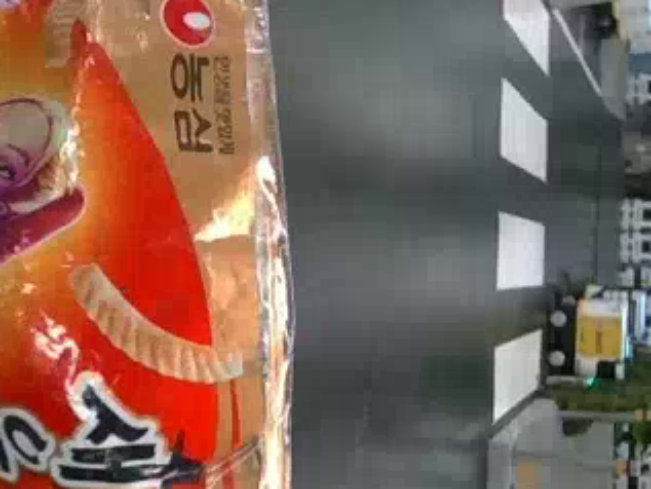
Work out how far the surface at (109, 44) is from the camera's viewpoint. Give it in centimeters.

Approximately 20.1 cm.

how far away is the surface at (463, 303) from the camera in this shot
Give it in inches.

Approximately 187.7 in.

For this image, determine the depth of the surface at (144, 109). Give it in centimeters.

Approximately 20.0 cm.

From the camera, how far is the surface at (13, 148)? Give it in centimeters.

Approximately 18.9 cm.

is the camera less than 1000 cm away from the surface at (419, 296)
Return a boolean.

True

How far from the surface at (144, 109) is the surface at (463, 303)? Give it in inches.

Approximately 183.4 in.

